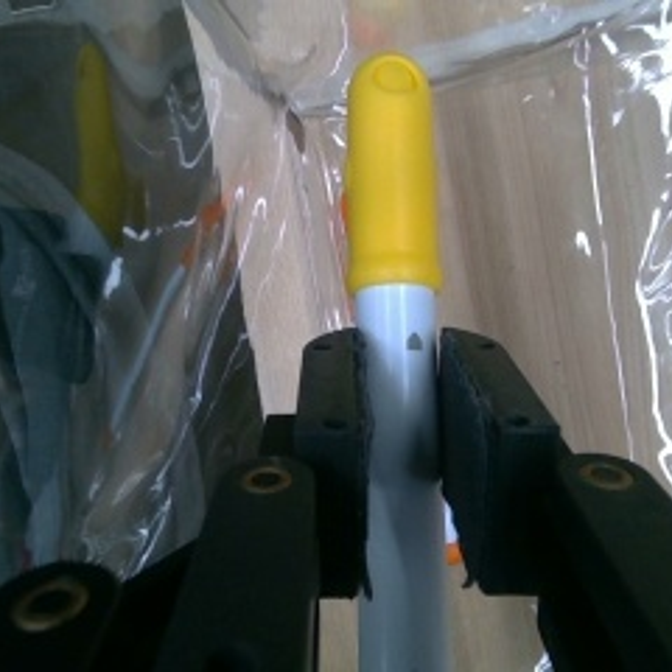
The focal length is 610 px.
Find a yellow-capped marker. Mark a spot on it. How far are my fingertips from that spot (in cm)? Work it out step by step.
Where the fingertips would meet: at (394, 371), depth ≈ 11.2 cm
Yellow-capped marker: at (390, 186), depth ≈ 12.2 cm
Ahead = object depth − fingertip depth = 12.2 − 11.2 = 1.0 cm
Right of the fingertips ≈ 0.0 cm
Down from the fingertips ≈ -3.7 cm
Total distance = √(ahead² + right² + down²) = √(1.0² + 0.0² + (-3.7)²) = 3.8 cm
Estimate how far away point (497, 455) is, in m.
0.077
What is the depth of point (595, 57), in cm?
20.3
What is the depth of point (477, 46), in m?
0.206
